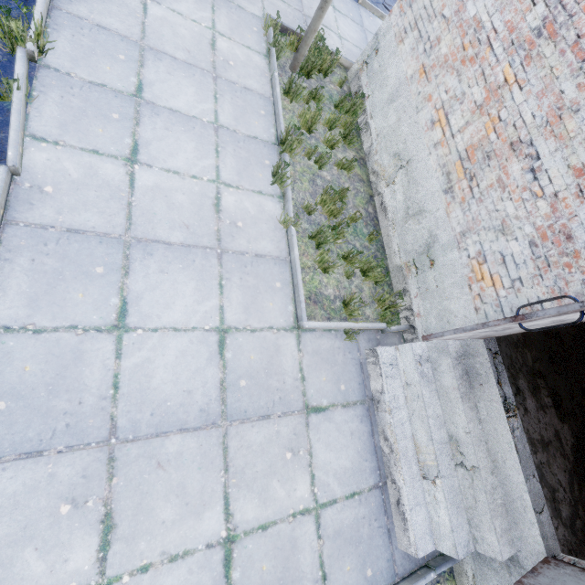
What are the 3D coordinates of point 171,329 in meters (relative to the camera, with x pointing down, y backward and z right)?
(0.39, -3.09, -1.28)

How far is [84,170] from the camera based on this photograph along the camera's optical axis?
10.4ft

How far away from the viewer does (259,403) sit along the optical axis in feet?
10.8

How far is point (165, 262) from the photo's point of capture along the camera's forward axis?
328cm

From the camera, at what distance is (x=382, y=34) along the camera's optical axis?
5.64m

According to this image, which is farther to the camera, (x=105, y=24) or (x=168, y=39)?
(x=168, y=39)

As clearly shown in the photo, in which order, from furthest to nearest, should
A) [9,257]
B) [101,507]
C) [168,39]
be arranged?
[168,39], [9,257], [101,507]

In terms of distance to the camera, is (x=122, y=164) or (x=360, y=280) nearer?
(x=122, y=164)

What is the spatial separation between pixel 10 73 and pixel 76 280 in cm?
240

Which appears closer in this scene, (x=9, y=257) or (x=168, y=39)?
(x=9, y=257)

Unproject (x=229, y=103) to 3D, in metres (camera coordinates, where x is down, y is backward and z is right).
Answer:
(-2.90, -4.50, -0.96)

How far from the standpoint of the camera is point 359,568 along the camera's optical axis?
327 centimetres

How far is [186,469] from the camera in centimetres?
277

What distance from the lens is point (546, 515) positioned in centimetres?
324

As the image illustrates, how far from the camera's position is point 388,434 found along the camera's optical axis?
150 inches

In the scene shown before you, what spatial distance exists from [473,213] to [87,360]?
15.7 ft

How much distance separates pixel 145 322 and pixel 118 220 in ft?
3.81

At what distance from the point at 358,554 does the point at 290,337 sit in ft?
8.36

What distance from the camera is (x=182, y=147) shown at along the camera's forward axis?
384 centimetres

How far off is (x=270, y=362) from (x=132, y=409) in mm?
1477

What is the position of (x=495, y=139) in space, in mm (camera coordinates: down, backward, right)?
(-1954, -3732, 2595)

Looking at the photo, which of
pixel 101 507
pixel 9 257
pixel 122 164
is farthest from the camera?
pixel 122 164

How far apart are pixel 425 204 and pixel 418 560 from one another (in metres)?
4.84
